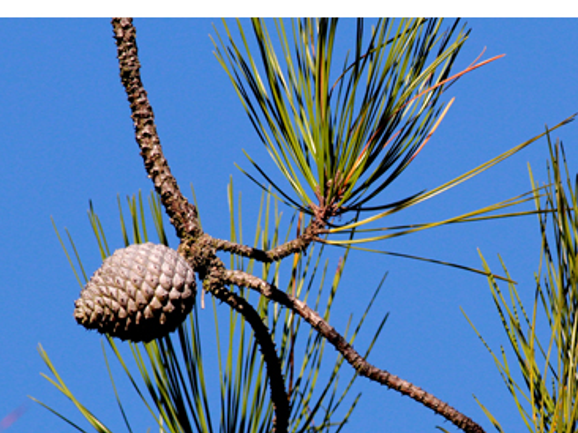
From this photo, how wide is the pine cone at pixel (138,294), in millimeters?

Side to side, the width of the pine cone at pixel (138,294) is about 61 mm.

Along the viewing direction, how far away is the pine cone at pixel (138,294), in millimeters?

The distance from the camera to the pine cone at pixel (138,294) comes out to 888 mm.

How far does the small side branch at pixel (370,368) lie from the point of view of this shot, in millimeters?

From the lens, the small side branch at pixel (370,368) is about 929 mm away.

